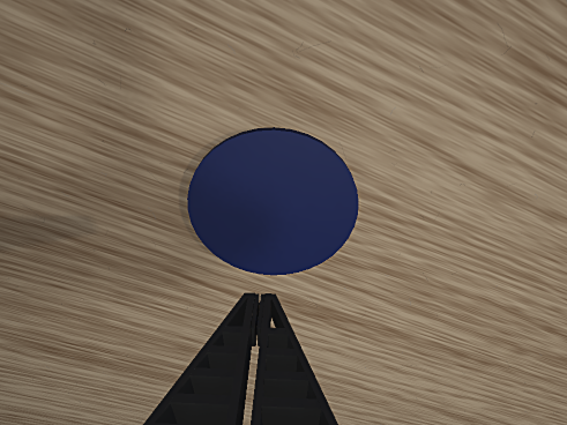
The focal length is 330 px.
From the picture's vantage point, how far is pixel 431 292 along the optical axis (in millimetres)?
222

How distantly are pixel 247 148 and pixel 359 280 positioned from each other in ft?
0.374

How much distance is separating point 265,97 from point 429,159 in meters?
0.088

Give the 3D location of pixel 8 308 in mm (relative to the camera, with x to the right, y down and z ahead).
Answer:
(-190, 67, 230)

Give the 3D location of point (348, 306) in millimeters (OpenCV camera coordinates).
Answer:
(45, 65, 229)

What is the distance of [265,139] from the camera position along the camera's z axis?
0.524 ft

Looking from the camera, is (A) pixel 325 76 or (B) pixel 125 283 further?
(B) pixel 125 283

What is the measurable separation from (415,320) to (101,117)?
0.761 ft

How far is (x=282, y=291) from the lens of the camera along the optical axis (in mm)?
221

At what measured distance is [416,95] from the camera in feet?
0.500

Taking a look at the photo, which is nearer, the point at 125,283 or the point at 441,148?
the point at 441,148

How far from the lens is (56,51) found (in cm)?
14.3

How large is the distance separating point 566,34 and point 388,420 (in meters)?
0.326

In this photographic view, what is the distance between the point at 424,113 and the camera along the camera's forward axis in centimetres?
15.7

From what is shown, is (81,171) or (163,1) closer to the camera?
(163,1)

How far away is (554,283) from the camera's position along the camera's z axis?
217 millimetres

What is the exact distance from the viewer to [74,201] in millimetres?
183
